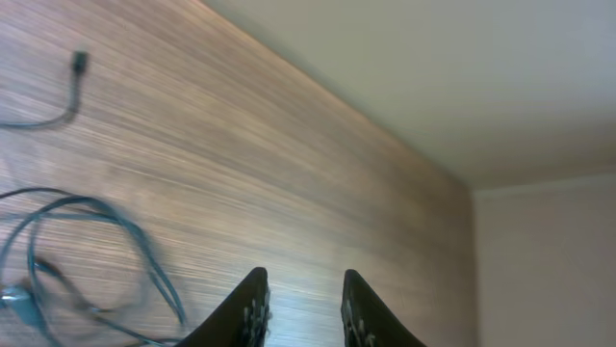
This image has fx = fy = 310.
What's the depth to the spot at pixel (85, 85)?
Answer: 0.347 metres
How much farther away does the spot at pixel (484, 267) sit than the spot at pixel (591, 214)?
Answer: 0.140 metres
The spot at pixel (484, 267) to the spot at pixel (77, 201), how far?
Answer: 0.977 metres
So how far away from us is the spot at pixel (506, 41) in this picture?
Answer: 0.467 metres
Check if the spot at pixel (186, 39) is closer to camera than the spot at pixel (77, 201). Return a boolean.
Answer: false
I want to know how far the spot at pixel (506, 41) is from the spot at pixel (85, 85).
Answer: 0.572 metres
